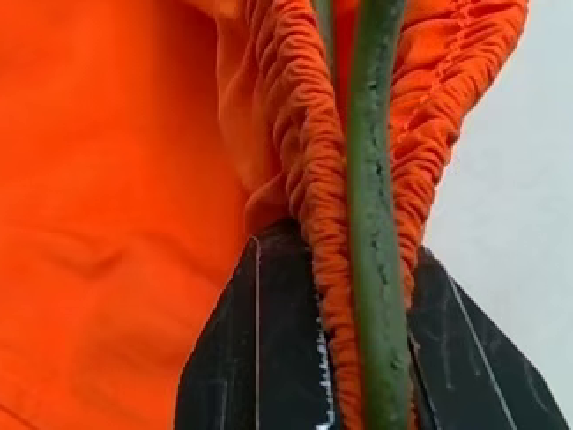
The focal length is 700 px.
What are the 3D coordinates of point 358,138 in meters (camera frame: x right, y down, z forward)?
(0.007, -0.007, 0.067)

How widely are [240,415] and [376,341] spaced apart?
1.4 cm

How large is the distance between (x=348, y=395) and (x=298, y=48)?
0.04 meters

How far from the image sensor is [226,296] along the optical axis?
2.75 inches

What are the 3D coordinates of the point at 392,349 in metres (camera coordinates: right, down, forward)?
(0.010, 0.012, 0.064)

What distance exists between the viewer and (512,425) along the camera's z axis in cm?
6.1

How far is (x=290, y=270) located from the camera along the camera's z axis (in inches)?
2.76

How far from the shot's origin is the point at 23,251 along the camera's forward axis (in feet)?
0.51

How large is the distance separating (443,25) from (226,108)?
3.4cm

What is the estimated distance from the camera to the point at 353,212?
6.7 cm

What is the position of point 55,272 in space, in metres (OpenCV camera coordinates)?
(-0.051, 0.012, 0.153)

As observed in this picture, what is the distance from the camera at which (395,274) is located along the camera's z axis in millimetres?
66

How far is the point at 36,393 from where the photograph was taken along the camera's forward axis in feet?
0.49

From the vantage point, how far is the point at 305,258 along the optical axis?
0.07m

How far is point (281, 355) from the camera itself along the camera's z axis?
0.06 meters
